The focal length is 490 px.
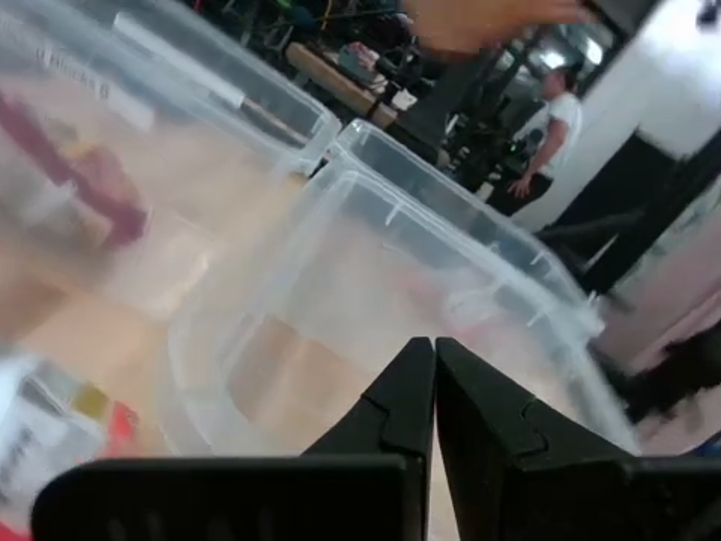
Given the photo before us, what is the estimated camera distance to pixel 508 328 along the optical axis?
350 mm

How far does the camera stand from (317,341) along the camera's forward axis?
0.390 metres

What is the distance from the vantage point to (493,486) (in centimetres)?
6.4

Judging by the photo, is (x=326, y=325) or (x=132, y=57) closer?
(x=132, y=57)

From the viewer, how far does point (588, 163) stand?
4645 millimetres

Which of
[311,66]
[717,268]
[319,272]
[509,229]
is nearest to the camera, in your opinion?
[319,272]

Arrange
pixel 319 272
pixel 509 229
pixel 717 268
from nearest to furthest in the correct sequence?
pixel 319 272 < pixel 509 229 < pixel 717 268

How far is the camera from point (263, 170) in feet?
0.867

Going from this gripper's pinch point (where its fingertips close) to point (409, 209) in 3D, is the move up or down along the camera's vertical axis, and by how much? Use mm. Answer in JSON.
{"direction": "up", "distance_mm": 61}

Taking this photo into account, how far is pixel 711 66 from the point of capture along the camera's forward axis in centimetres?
405.3

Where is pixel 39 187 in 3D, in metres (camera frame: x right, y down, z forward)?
(-0.178, -0.046, 0.279)

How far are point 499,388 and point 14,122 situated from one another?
291 millimetres

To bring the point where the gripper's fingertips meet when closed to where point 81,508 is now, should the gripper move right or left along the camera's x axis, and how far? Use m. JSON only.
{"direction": "left", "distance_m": 0.037}

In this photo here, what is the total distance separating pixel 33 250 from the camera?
11.68 inches

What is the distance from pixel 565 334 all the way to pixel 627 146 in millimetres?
4848

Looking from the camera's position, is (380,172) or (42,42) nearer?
(42,42)

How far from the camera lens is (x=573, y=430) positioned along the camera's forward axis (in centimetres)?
6.2

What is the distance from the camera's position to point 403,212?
0.326m

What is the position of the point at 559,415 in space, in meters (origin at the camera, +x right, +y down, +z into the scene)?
(0.028, 0.021, 0.067)

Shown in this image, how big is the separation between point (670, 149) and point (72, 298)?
5145 millimetres

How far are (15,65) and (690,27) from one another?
208.61 inches

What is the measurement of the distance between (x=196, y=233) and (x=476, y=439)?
250 millimetres

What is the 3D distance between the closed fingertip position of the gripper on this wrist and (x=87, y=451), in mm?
138

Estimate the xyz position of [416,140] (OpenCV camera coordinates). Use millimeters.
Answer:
(82, -186, 696)

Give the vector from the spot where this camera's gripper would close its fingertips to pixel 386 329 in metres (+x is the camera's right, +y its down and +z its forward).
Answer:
(0.005, 0.027, 0.276)

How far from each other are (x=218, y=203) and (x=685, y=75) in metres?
5.170

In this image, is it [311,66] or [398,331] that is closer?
[398,331]
